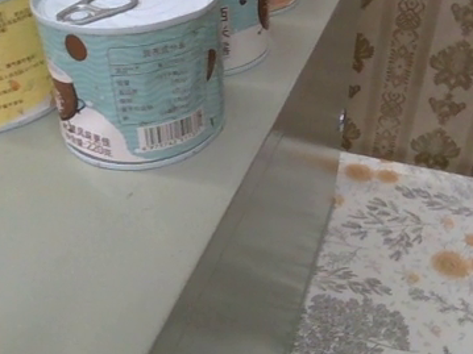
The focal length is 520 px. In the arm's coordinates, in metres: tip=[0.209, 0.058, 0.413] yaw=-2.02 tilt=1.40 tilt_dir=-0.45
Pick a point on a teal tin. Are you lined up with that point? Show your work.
Teal tin: at (131, 63)
Going straight down, the gripper lands: below the picture
Offset right in the picture ≈ -0.040 m
Offset up in the picture ≈ 0.106 m
Picture right, in the arm's axes = (cos(yaw), sin(yaw)) = (cos(-2.02), sin(-2.02)) = (-0.434, -0.901)
Picture up, in the arm's axes = (-sin(yaw), cos(yaw)) = (0.901, -0.434)
Move = offset right * picture right + offset up * picture up = -0.040 * (-0.434, -0.901) + 0.106 * (0.901, -0.434) = (0.113, -0.010) m
Target = tip + move = (0.209, 0.058) + (0.113, -0.010) = (0.322, 0.048) m
Distance to move = sqrt(0.113^2 + (-0.010)^2) = 0.113 m
Lined up (within 0.02 m)? 0.113 >= 0.02, so no
